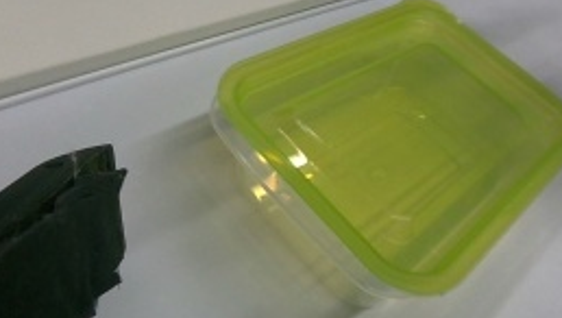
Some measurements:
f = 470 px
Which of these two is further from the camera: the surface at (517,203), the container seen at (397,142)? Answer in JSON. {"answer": "container seen at (397,142)"}
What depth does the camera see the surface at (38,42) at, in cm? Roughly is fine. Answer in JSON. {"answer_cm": 21}
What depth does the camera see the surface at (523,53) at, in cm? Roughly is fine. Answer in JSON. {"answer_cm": 34}
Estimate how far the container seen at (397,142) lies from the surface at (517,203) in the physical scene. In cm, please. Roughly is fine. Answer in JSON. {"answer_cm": 8}
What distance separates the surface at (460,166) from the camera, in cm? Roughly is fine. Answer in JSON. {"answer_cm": 25}
